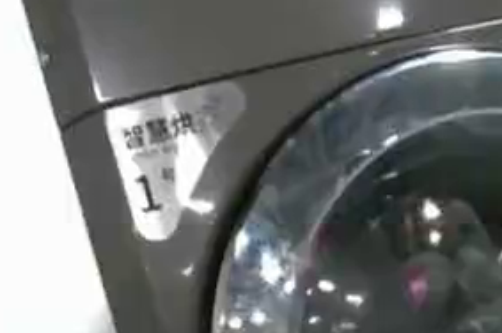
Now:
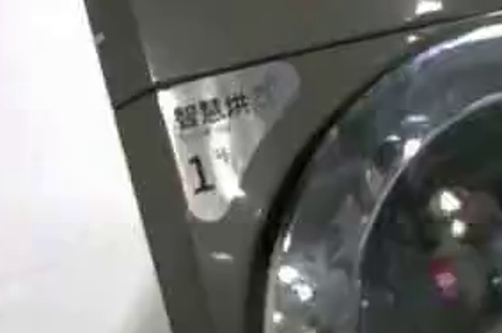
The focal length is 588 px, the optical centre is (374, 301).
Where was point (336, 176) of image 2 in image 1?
[283, 195]
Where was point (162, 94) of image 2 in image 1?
[109, 114]
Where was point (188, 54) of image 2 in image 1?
[134, 74]
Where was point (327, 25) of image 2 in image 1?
[273, 45]
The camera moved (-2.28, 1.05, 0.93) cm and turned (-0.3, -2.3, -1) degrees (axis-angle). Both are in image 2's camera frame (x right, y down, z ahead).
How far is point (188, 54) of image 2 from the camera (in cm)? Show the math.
In image 1: (134, 74)
Lens distortion: small
Corrected for the turn = (134, 74) rotated by (0.3, 2.3, 1) degrees = (165, 70)
Disparity in x = 165 − 188 = -23 px
Pixels from centre = 165 − 374 = -209 px
Depth = (focal length × move right − pixels from centre × move ahead) / disparity = (588 × (-2.28) − (-209) × 0.93) / (-23) = (-1340.64 − (-194.37)) / (-23) = -1146.27 / (-23) = 49.8 cm
